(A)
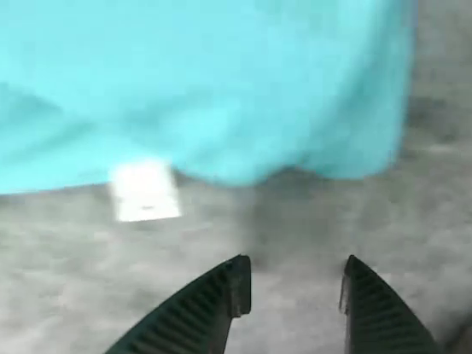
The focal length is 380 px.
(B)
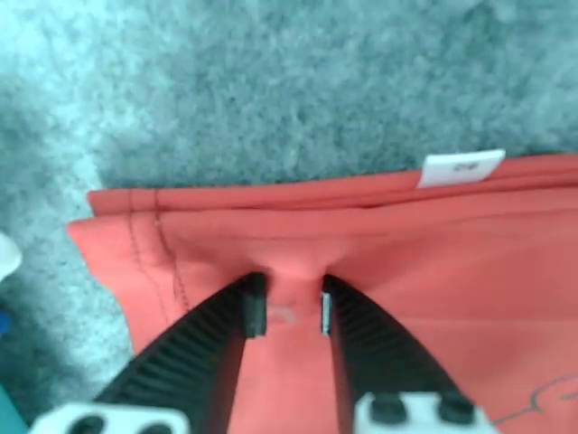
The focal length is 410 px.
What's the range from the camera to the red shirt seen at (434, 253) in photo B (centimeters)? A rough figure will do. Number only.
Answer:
12
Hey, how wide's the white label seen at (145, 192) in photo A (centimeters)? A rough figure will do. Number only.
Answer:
2
